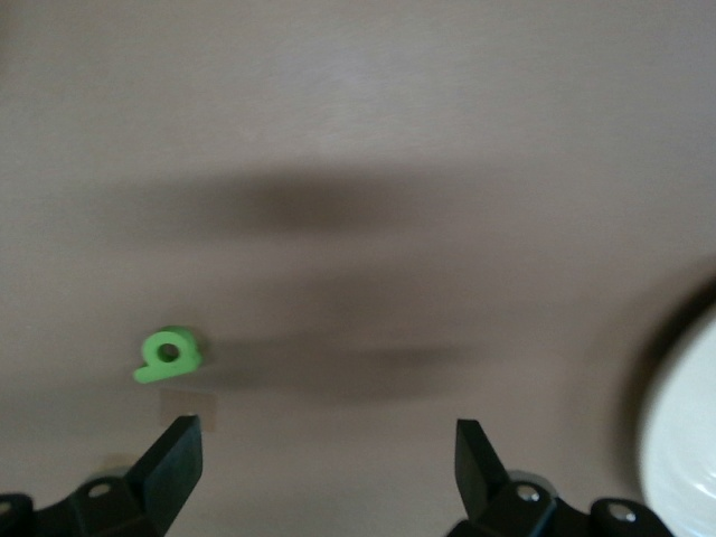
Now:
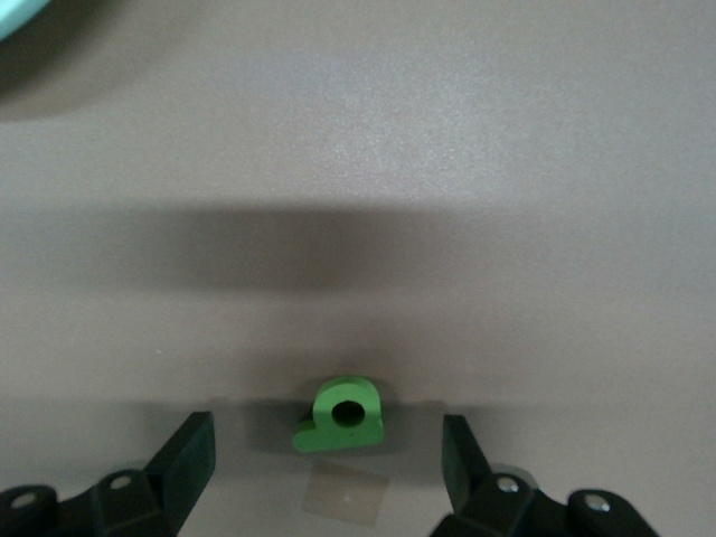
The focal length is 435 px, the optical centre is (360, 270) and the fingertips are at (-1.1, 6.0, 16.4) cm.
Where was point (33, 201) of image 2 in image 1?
out of view
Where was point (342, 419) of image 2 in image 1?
[165, 357]
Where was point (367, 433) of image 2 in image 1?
[185, 364]
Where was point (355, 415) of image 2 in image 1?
[174, 353]
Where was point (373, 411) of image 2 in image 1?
[187, 348]
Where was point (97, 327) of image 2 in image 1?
out of view
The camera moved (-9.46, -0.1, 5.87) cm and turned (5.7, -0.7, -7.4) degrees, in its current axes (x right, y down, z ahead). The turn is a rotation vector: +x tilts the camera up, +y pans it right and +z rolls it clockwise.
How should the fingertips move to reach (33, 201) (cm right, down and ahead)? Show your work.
In image 1: out of view, so can't triangulate
Estimated depth ≈ 14.7 cm
Right of the camera ≈ -11.2 cm
Down from the camera ≈ -2.3 cm
From the fingertips = (right, down, depth) − fingertips = (-11.2, -2.3, 14.7) − (-1.1, 6.0, 16.4) = (-10.1, -8.3, -1.7) cm
Between the fingers? no
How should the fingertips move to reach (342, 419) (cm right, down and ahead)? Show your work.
In image 1: (165, 357)
Lens distortion: small
Corrected for the turn = (165, 357) rotated by (-5.7, 0.7, 7.4) degrees = (155, 376)
Parallax in x = 155 − 342 = -187 px
Pixels from centre = 155 − 360 = -205 px
Depth = (focal length × move right − pixels from centre × move ahead) ÷ parallax = (435 × (-9.46) − (-205) × 5.87) ÷ (-187) = (-4115.1 − (-1203.35)) ÷ (-187) = -2911.75 ÷ (-187) = 15.6 cm
Right of the camera = (x − centre x) × depth ÷ focal length = (342 − 360) × 15.6 ÷ 435 = -0.6 cm
Down from the camera = (y − centre y) × depth ÷ focal length = (419 − 270) × 15.6 ÷ 435 = 5.3 cm
From the fingertips = (right, down, depth) − fingertips = (-0.6, 5.3, 15.6) − (-1.1, 6.0, 16.4) = (0.5, -0.7, -0.8) cm
Between the fingers? yes
